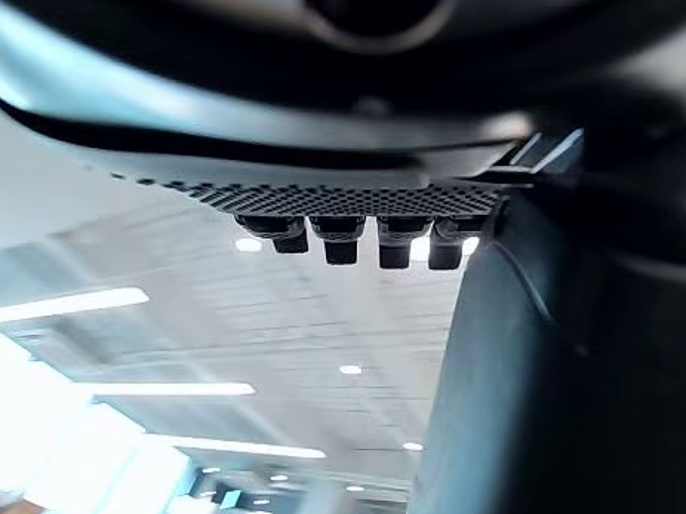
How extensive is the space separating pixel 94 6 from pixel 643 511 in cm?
7.2

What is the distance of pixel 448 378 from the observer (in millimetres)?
66

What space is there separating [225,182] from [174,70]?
0.94 inches

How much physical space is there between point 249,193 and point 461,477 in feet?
0.180

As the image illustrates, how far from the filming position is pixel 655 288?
0.041 metres

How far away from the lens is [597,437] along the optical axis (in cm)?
4.1

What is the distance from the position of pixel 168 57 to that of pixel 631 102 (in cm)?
4.7

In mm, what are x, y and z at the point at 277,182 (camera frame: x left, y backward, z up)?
(10, -68, 11)

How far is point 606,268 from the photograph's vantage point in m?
0.042

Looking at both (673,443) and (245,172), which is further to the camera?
(245,172)

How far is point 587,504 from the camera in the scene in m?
0.041

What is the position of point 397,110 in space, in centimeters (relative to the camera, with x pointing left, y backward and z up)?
(-0.6, -4.7, 1.5)

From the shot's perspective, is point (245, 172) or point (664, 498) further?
point (245, 172)

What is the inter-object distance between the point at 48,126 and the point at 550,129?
0.057m

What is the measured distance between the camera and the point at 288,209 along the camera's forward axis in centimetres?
8.9

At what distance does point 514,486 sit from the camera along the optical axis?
44 millimetres

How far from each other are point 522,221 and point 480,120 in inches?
0.57

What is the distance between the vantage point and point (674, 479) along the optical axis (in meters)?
0.040

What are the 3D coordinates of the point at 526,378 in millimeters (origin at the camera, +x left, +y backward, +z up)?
(-20, -45, -13)

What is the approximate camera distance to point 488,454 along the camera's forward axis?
0.159 ft
